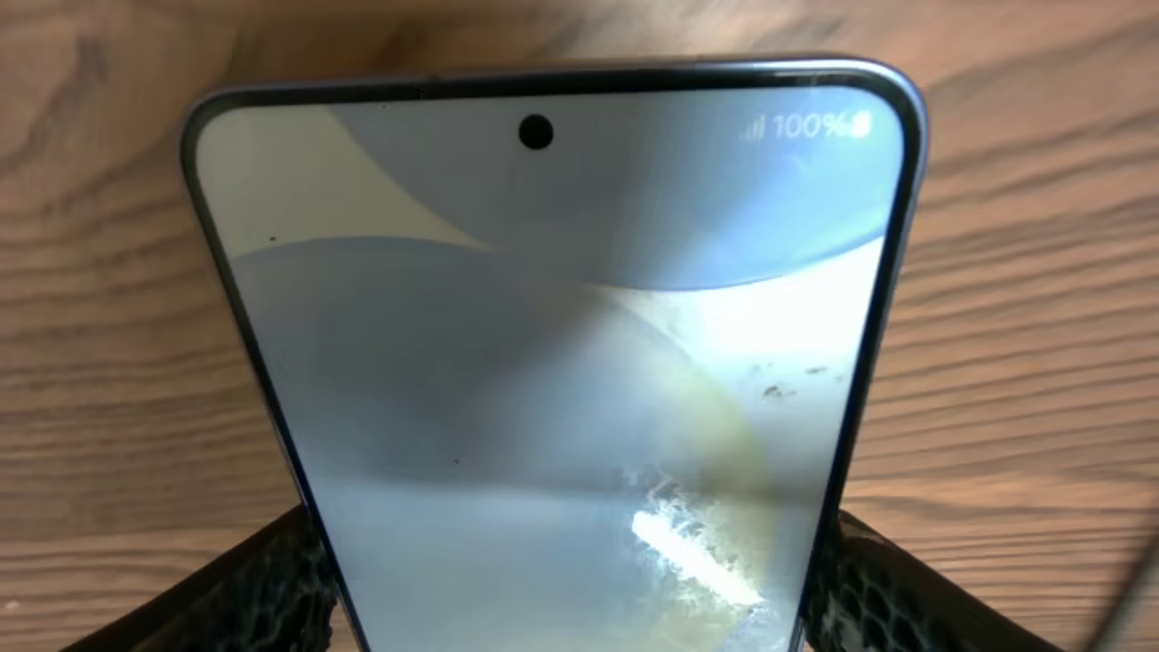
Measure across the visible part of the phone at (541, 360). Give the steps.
True size ≈ 7.5 cm
Opposite edges: (254, 367), (875, 352)
Size in the image = sqrt((875 - 254)^2 + (367 - 352)^2) = 621 px
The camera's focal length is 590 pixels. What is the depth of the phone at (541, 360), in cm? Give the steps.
Distance = focal length * true size / size in the image = 590 * 7.5 / 621 = 7.1 cm
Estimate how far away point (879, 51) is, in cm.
12.3
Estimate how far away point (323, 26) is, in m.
0.116
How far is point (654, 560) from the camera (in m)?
0.087
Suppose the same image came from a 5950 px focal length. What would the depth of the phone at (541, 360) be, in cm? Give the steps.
Distance = focal length * true size / size in the image = 5950 * 7.5 / 621 = 71.9 cm
